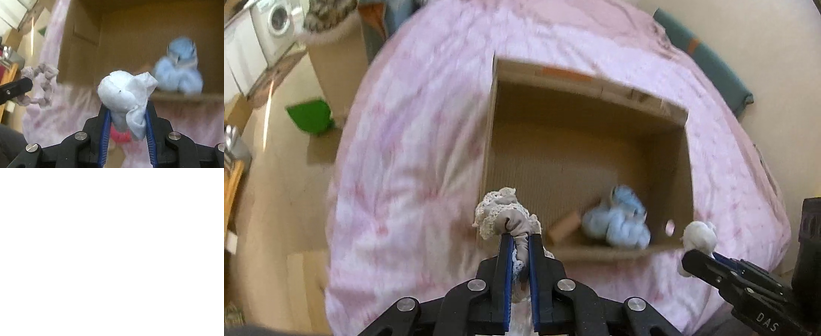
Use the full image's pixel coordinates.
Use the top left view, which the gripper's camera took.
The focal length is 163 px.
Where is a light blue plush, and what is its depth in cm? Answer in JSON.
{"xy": [178, 70], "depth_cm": 20.8}
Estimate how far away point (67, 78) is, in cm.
28.2
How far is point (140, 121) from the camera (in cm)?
10.2
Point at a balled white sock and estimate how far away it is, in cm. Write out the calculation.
Position in the image: (123, 90)
Edges: (98, 95), (146, 106)
Span in the image = √((146 − 98)² + (106 − 95)²) = 49 px
Actual span ≈ 3.4 cm
Distance = focal length × actual span ÷ span in the image = 163 × 3.4 ÷ 49 = 11.3 cm
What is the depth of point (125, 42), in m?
0.331
